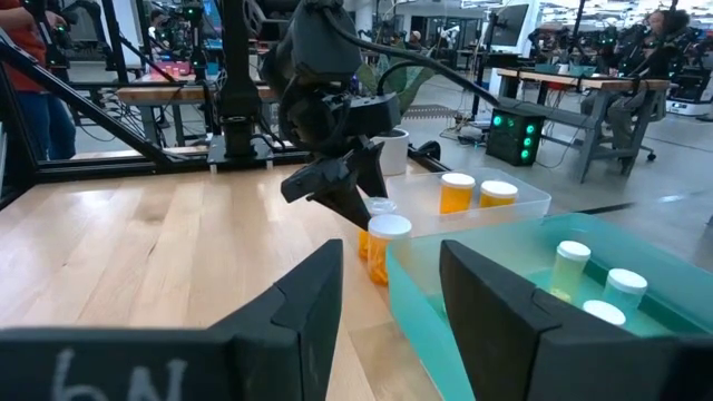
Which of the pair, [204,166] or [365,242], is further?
[204,166]

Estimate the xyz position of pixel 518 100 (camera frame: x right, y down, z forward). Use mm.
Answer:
(1584, -976, 3491)

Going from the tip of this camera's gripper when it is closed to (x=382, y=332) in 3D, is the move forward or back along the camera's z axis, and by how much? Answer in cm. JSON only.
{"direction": "forward", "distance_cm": 23.4}

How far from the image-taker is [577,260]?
1.213ft

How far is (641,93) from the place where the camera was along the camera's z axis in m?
3.09

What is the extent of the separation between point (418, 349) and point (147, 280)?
1.002ft

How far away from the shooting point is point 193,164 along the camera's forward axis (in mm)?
711

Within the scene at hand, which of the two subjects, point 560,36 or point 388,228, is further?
point 560,36

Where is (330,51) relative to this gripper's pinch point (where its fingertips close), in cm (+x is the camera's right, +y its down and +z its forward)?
(-3.4, -14.9, 20.5)

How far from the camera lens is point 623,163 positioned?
3277 millimetres

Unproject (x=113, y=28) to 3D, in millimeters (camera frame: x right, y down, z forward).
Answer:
(-1465, -1033, 2126)

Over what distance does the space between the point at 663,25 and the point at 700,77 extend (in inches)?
42.04

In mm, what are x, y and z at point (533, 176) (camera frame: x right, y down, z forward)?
(1548, -210, 3134)

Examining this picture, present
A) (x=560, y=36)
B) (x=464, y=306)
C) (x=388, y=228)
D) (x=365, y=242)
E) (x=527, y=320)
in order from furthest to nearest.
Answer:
(x=560, y=36)
(x=365, y=242)
(x=388, y=228)
(x=464, y=306)
(x=527, y=320)

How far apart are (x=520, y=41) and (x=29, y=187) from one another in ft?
13.83

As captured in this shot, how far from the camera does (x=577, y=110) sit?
11.378 feet

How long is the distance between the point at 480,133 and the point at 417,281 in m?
4.03

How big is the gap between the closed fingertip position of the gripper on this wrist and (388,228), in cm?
26.5

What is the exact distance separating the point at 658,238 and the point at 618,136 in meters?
1.36

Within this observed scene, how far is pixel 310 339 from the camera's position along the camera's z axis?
0.07 meters

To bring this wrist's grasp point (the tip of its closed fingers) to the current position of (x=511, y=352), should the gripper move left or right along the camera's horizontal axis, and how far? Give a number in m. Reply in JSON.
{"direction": "right", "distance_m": 0.019}

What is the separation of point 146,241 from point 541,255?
19.99 inches

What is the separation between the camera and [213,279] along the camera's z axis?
1.342 feet

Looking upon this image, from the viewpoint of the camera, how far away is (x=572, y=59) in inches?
132.56

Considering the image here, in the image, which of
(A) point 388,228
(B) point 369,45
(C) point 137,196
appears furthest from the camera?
(C) point 137,196

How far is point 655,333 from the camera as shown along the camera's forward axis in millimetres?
343

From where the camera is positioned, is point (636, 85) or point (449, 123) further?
point (449, 123)
